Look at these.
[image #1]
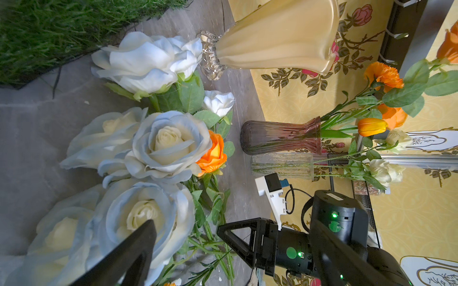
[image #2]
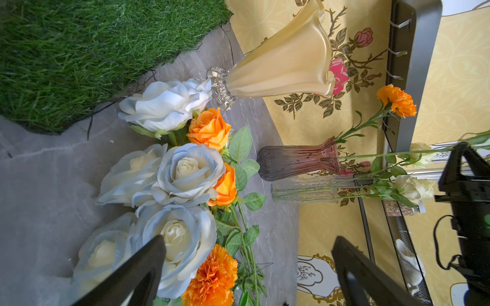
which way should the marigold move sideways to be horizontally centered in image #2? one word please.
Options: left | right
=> left
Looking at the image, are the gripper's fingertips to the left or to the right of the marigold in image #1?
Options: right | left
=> left
